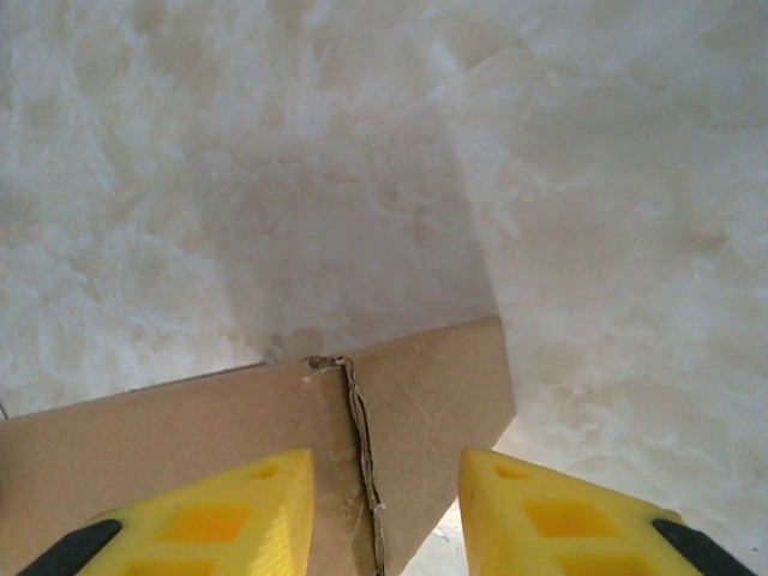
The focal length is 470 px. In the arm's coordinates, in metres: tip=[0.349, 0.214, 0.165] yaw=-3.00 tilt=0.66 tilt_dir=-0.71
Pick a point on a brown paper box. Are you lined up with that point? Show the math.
Brown paper box: pixel (433, 389)
Where the gripper would land if it went straight down: (528, 370)
Error right in the image: about -0.008 m
Error up in the image: about 0.008 m (as if seen from straight overhead; perspective puts the point's pixel below the landing spot)
Image right, in the arm's axes = (cos(yaw), sin(yaw)) = (cos(-3.00), sin(-3.00)) = (-0.990, -0.141)
Image up, in the arm's axes = (-sin(yaw), cos(yaw)) = (0.141, -0.990)
Move = error right * image right + error up * image up = -0.008 * (-0.990, -0.141) + 0.008 * (0.141, -0.990) = (0.009, -0.007) m
Goal = tip + move = (0.349, 0.214) + (0.009, -0.007) = (0.358, 0.207) m
Length of the move = sqrt(0.009^2 + (-0.007)^2) = 0.011 m
Lined up (within 0.02 m)? 0.011 < 0.02, so yes
